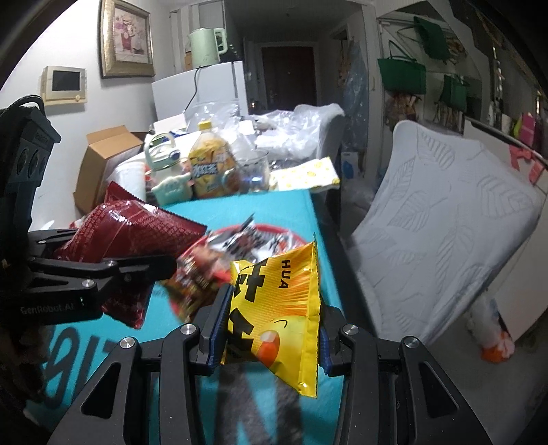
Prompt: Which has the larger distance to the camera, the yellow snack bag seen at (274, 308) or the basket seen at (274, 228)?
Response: the basket

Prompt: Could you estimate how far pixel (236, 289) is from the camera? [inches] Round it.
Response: approx. 4 in

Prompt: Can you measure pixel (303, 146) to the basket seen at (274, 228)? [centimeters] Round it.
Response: approx. 40 cm

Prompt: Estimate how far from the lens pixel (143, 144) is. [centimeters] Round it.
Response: approx. 62 cm

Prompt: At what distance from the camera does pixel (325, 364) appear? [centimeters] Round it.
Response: approx. 6 cm

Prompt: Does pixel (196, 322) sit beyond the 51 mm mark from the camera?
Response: yes

